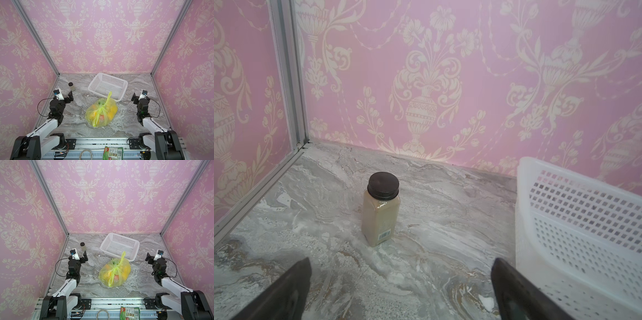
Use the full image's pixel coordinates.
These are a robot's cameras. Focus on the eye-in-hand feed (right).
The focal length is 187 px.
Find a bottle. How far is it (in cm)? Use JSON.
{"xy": [381, 212], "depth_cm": 25.2}
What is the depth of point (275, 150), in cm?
45.9
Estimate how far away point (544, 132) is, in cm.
49.1
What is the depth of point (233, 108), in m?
0.324
